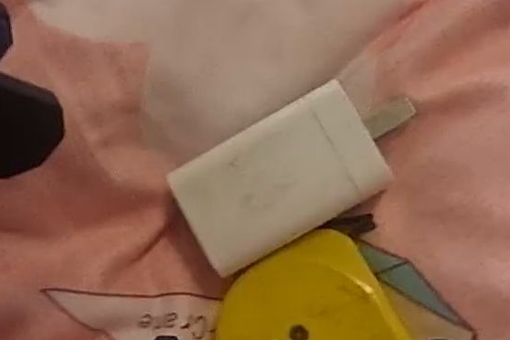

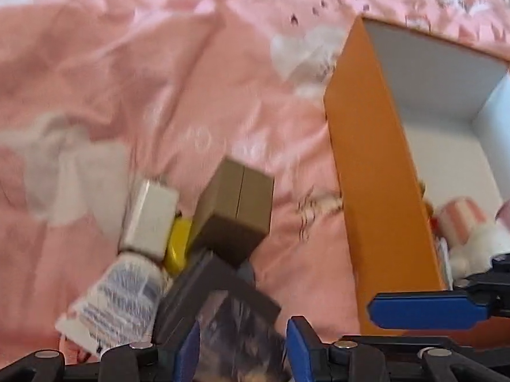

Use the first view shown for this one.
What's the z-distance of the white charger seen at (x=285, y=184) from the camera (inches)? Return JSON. {"estimate_in": 7.3}
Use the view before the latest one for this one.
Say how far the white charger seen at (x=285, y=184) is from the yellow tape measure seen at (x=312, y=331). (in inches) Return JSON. {"estimate_in": 1.6}
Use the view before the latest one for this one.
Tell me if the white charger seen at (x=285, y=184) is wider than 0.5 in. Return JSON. {"estimate": true}
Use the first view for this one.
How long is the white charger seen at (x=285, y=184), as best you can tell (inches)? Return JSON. {"estimate_in": 2.9}
